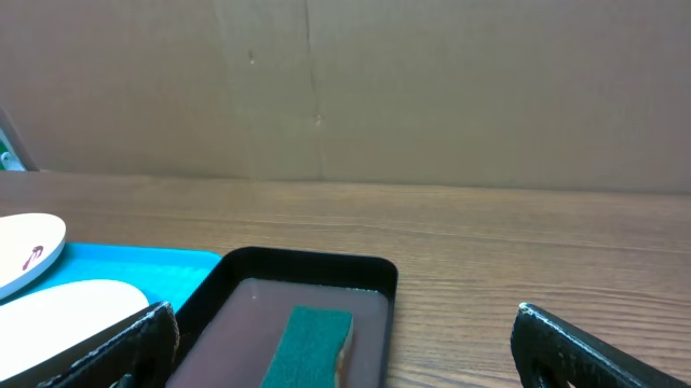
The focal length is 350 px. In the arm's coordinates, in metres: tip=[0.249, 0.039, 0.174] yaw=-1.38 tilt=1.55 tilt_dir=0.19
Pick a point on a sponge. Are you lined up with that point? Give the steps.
Sponge: at (313, 340)
Going straight down, the gripper lands: below the image
Error right in the image ≈ -0.031 m
Error up in the image ≈ 0.130 m
Image right, in the arm's axes = (cos(yaw), sin(yaw)) = (cos(-1.38), sin(-1.38)) = (0.190, -0.982)
Image up, in the arm's axes = (-sin(yaw), cos(yaw)) = (0.982, 0.190)
Move = error right * image right + error up * image up = -0.031 * (0.190, -0.982) + 0.130 * (0.982, 0.190) = (0.122, 0.055) m
Goal = tip + move = (0.249, 0.039) + (0.122, 0.055) = (0.371, 0.094) m
Distance to move = sqrt(0.122^2 + 0.055^2) = 0.134 m
Lined up (within 0.02 m)? 0.134 >= 0.02, so no
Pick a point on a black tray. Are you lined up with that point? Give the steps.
Black tray: at (313, 267)
Going straight down, the gripper lands: below the image
Error right in the image ≈ -0.039 m
Error up in the image ≈ 0.234 m
Image right, in the arm's axes = (cos(yaw), sin(yaw)) = (cos(-1.38), sin(-1.38)) = (0.190, -0.982)
Image up, in the arm's axes = (-sin(yaw), cos(yaw)) = (0.982, 0.190)
Move = error right * image right + error up * image up = -0.039 * (0.190, -0.982) + 0.234 * (0.982, 0.190) = (0.222, 0.083) m
Goal = tip + move = (0.249, 0.039) + (0.222, 0.083) = (0.471, 0.122) m
Distance to move = sqrt(0.222^2 + 0.083^2) = 0.237 m
Lined up (within 0.02 m)? 0.237 >= 0.02, so no
